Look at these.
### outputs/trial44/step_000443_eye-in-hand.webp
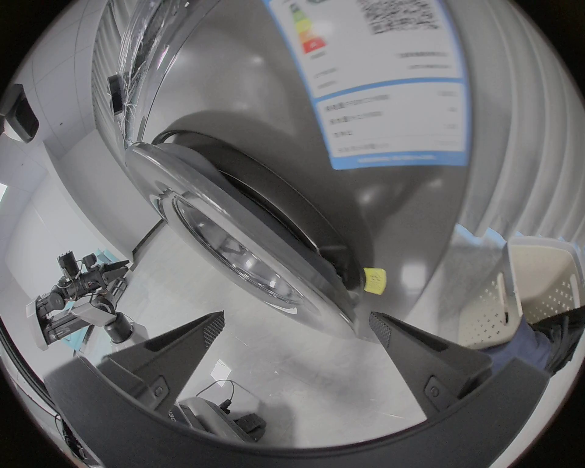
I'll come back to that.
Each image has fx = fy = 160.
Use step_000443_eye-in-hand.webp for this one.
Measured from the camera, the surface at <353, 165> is 75 millimeters away.
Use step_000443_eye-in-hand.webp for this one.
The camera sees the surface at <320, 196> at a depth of 101 millimeters.
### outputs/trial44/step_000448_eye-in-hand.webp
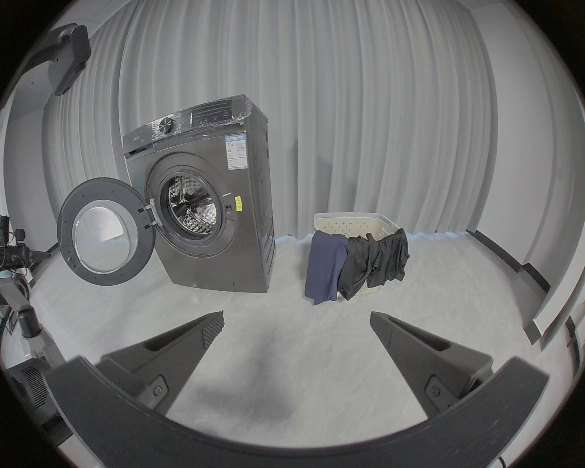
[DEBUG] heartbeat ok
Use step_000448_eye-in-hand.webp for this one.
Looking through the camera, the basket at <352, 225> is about 822 millimeters away.
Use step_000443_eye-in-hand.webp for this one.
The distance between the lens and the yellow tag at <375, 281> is 145 millimeters.
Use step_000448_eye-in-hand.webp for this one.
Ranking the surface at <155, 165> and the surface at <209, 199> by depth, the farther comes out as the surface at <209, 199>.
